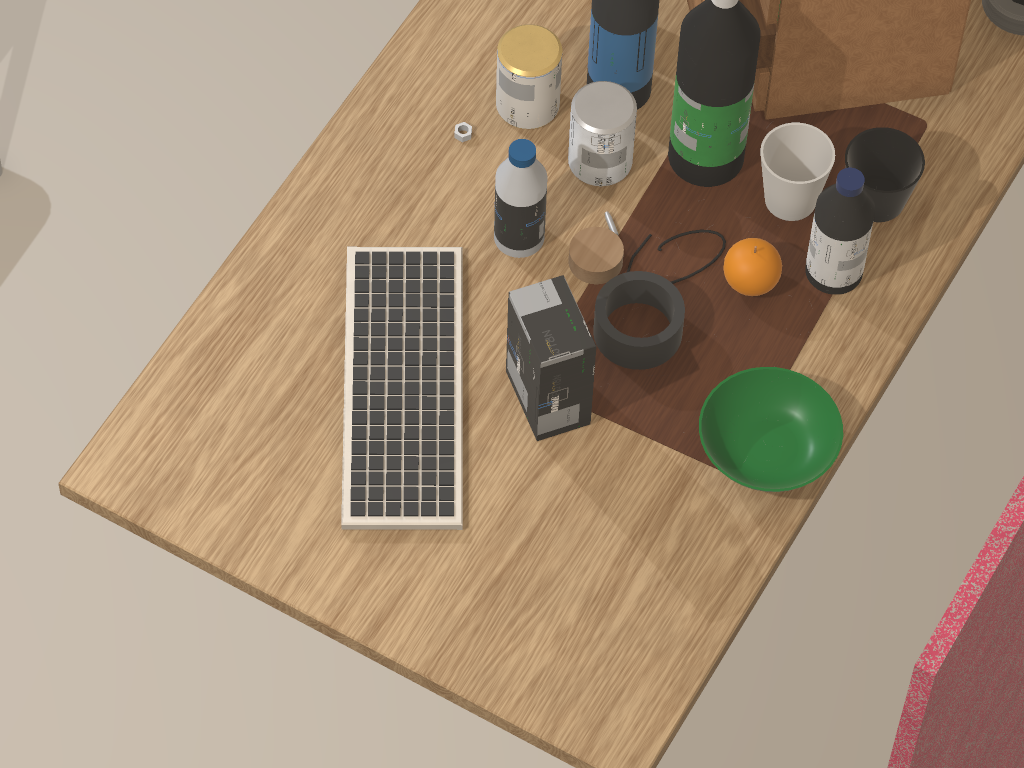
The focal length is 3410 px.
(1) What's the range from the camera to the bottle at (520, 201)?
Solution: 3.76 m
(2) What depth does the camera see the keyboard at (403, 389) at?
Solution: 3.74 m
(3) Work out how far the spot at (759, 490) is from the camera's viewpoint.
Solution: 3.66 m
(4) The spot at (190, 295) vs the spot at (667, 133): how much deeper into the scene is the first?
Solution: 0.97 m
(5) Depth to the spot at (82, 366), please.
Solution: 4.85 m
(6) By how much does the camera's distance to the spot at (821, 514) exceed its distance to the spot at (277, 264)?
Solution: 0.90 m
